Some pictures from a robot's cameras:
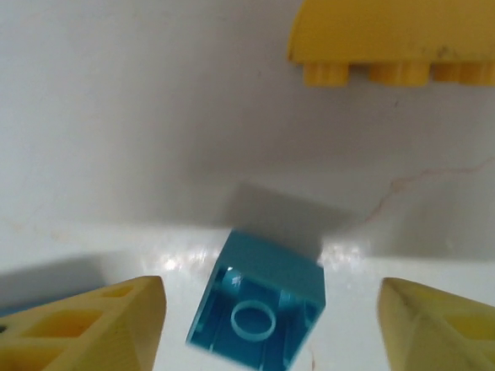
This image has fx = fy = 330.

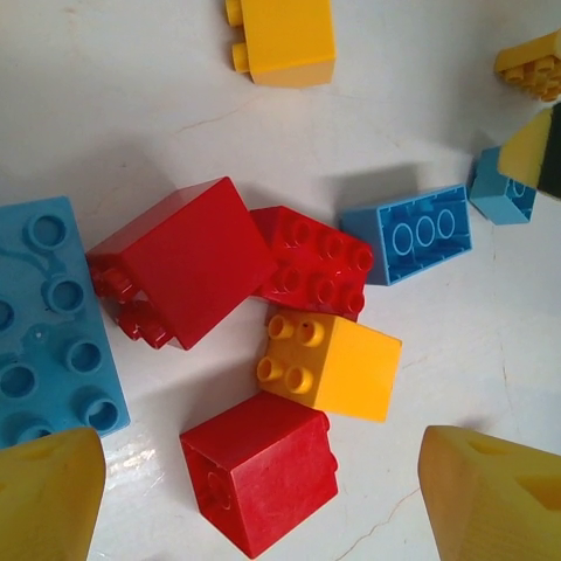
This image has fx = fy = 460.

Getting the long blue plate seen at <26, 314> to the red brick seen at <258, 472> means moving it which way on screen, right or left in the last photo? right
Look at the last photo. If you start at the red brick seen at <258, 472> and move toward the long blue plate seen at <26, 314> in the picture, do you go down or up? up
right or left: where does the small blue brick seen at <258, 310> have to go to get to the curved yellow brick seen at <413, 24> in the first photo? right
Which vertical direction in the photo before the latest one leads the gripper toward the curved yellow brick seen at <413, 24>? up
